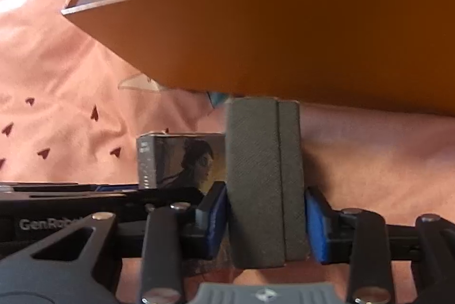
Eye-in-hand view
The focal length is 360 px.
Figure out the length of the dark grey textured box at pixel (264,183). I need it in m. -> It comes to about 0.067m.
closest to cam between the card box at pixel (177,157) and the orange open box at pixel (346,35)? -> That's the orange open box.
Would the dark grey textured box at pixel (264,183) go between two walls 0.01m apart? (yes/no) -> No.
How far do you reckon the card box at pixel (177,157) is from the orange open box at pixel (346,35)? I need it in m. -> Estimated: 0.115m.
